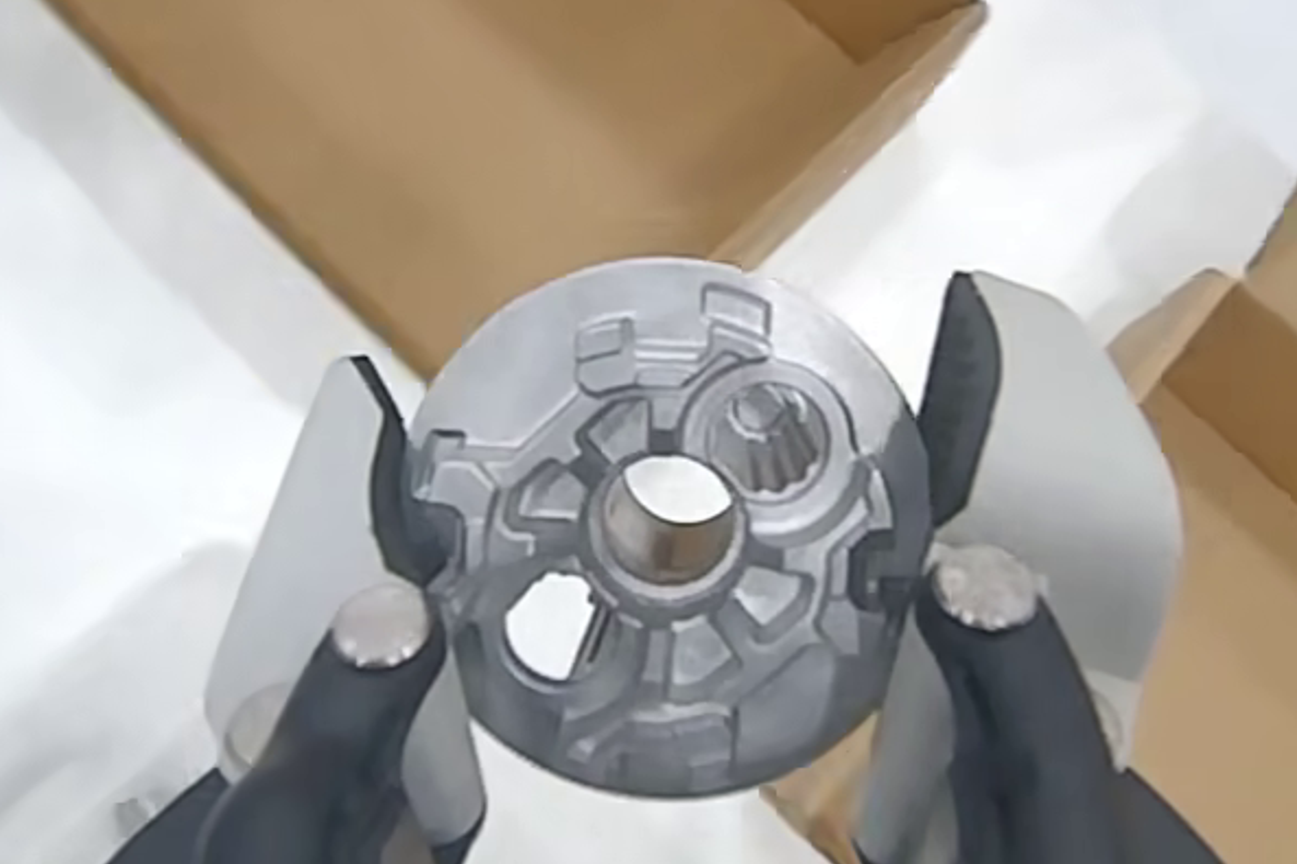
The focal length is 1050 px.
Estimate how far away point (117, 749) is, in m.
0.314
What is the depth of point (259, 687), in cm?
8.9
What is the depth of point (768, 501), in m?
0.103
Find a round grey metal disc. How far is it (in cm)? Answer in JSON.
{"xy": [668, 528], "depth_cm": 10.2}
